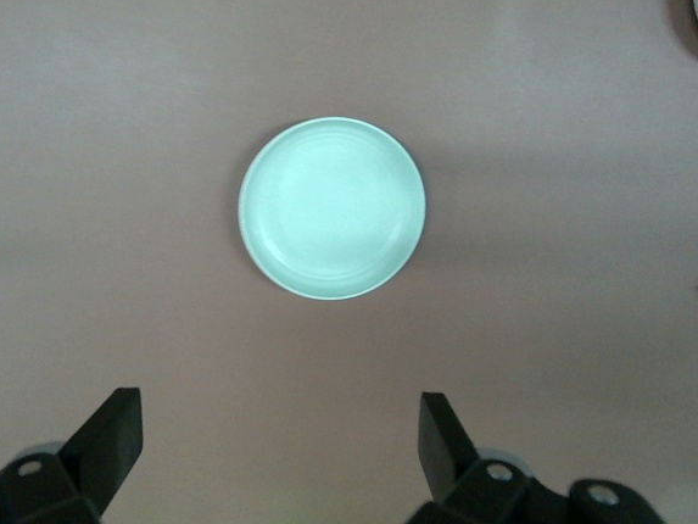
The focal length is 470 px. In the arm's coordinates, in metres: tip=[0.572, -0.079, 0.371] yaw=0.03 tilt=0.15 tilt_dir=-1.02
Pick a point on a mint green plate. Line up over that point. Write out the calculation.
Mint green plate: pixel (330, 204)
Where the gripper would land: (278, 221)
Error right in the image ≈ 0.060 m
Error up in the image ≈ 0.018 m
Image right, in the arm's axes = (cos(yaw), sin(yaw)) = (cos(0.03), sin(0.03)) = (1.000, 0.030)
Image up, in the arm's axes = (-sin(yaw), cos(yaw)) = (-0.030, 1.000)
Move = error right * image right + error up * image up = 0.060 * (1.000, 0.030) + 0.018 * (-0.030, 1.000) = (0.059, 0.020) m
Target = tip + move = (0.572, -0.079) + (0.059, 0.020) = (0.631, -0.059) m
Distance to move = sqrt(0.059^2 + 0.020^2) = 0.062 m
Already lined up (within 0.02 m)? 0.062 >= 0.02, so no
